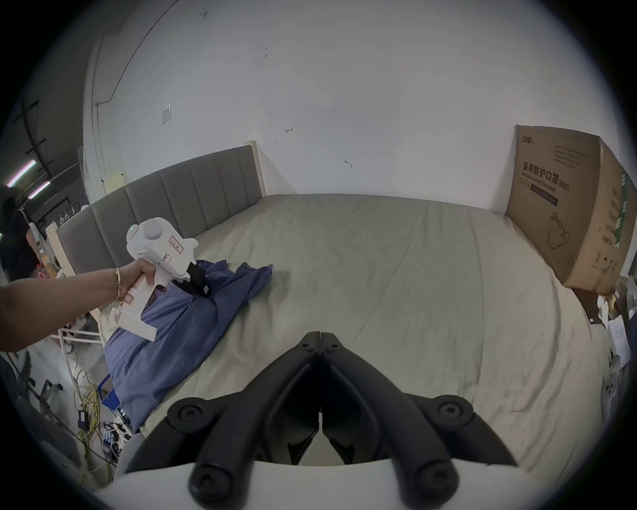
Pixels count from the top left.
Q1. Tell me how far it is between point (431, 236) and the grey padded headboard near (173, 197). Answer in a sentence.
A1. The Euclidean distance from point (431, 236) to the grey padded headboard near (173, 197) measures 100.3cm.

Q2. If I'm looking through this camera, how far away is point (431, 236)? Answer in a sentence.
A2. Seen from the camera, point (431, 236) lies at a depth of 53.1cm.

Q3. How far does the grey padded headboard near (173, 197) lie from the point of view of this shot? Answer in a sentence.
A3. The scene depth at the grey padded headboard near (173, 197) is 62.6cm.

Q4. How far does point (418, 266) lie from the point of view of this shot? Answer in a sentence.
A4. Point (418, 266) has a depth from the camera of 42.0cm.

